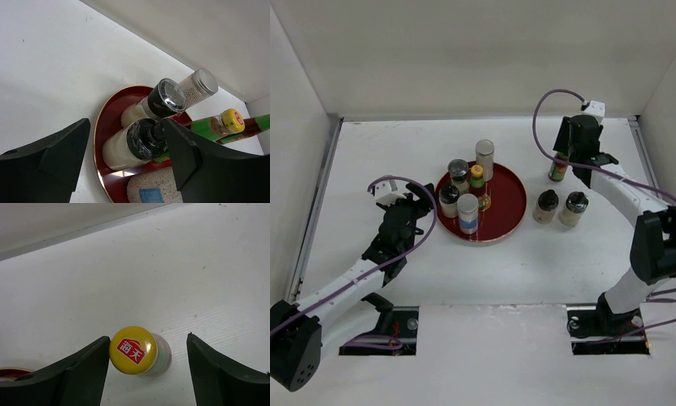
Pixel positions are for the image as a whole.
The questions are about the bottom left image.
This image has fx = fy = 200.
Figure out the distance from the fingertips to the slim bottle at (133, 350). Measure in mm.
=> 22 mm.
